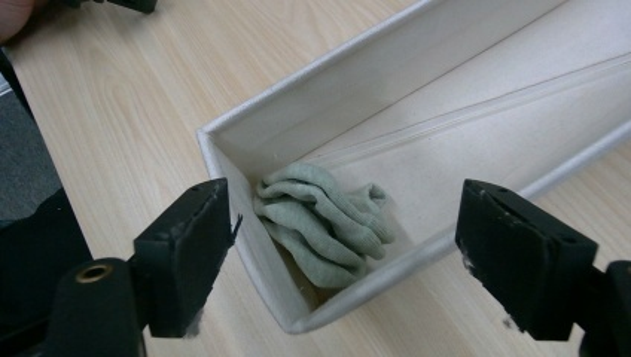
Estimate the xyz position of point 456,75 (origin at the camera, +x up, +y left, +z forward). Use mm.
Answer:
(81, -111, 254)

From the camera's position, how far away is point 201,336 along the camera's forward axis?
0.218 m

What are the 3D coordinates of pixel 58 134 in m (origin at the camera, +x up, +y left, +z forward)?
(0.037, 0.218, 0.274)

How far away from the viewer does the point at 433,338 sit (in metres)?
0.207

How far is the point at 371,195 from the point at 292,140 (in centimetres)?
6.9

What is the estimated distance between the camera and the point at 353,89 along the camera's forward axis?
196 millimetres

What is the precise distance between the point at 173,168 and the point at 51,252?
0.184 metres

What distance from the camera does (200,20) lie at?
300mm

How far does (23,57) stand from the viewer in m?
0.301

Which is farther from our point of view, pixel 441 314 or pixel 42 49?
pixel 42 49

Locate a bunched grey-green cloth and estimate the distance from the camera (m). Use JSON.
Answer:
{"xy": [328, 219], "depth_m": 0.196}

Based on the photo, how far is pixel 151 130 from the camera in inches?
10.60

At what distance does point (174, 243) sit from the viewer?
0.065 meters

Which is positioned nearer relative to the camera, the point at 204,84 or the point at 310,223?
the point at 310,223

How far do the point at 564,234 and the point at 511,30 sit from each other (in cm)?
25.1

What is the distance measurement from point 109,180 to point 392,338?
24.3cm

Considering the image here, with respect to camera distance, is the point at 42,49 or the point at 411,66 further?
the point at 42,49

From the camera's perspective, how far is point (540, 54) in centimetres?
25.3
